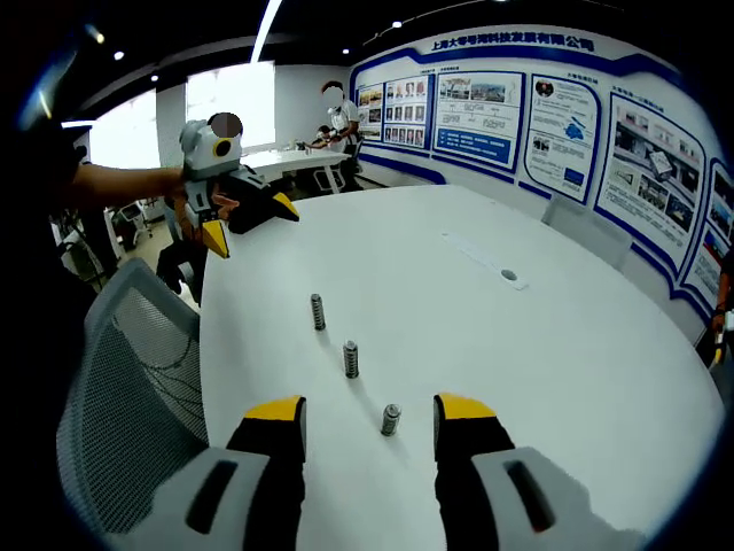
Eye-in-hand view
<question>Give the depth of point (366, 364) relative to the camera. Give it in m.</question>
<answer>0.30</answer>
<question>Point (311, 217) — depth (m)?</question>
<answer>0.70</answer>
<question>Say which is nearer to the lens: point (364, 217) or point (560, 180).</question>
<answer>point (364, 217)</answer>
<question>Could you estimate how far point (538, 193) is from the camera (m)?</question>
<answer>1.68</answer>
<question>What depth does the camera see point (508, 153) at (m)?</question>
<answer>1.78</answer>
